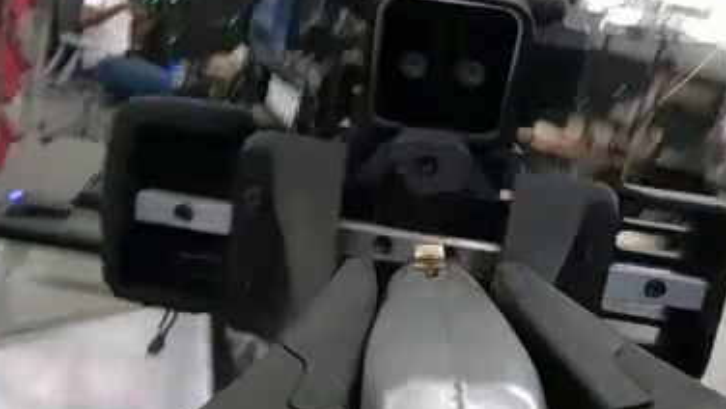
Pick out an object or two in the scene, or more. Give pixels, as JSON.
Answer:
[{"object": "person", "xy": [116, 18]}]

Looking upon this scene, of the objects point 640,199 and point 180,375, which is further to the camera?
point 180,375

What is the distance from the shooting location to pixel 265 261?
16.8 centimetres

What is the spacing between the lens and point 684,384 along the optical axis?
6.4cm

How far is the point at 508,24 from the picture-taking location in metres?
0.18

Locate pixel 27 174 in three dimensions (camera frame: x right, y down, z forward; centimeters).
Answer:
(-67.0, -6.0, 125.8)

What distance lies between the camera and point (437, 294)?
0.284 feet

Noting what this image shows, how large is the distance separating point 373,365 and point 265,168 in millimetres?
103

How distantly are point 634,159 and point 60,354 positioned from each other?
4.17 m

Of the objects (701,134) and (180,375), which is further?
(701,134)

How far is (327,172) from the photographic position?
16.7 centimetres

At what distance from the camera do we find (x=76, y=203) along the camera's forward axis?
1179 millimetres

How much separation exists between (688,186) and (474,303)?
4.71m

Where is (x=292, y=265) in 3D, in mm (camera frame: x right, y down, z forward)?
(-17, 15, 157)

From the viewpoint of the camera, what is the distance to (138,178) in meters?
0.19

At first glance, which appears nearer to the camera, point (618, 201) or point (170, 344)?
point (618, 201)

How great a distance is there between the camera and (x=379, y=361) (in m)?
0.07

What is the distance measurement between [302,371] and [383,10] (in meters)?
0.13
